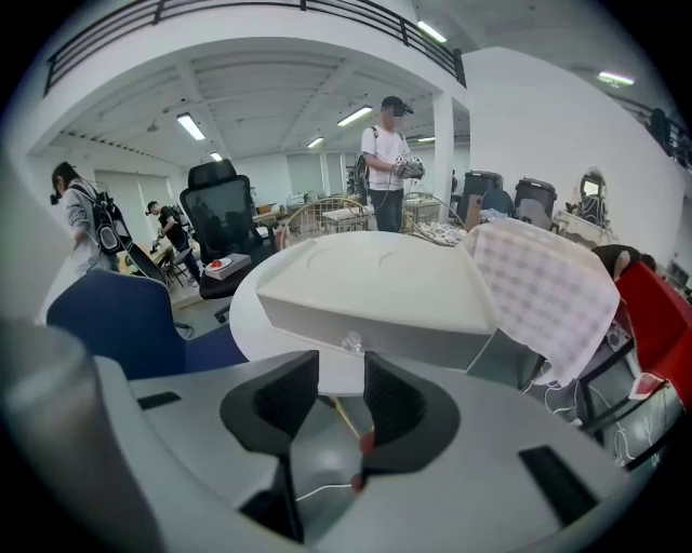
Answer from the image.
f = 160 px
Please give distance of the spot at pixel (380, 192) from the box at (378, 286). That's roughly 136.9 centimeters.
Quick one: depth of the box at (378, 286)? I'd say 15.7 centimeters.
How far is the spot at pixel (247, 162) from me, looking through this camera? Looks like 429.9 centimeters.
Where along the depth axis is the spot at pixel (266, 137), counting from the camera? Maybe 350.5 centimeters.
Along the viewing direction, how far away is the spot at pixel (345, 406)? About 64.4 centimeters.
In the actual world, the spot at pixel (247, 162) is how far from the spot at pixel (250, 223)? Estimated: 520.9 centimeters.
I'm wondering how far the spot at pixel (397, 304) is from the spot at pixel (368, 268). approx 6.4 centimeters
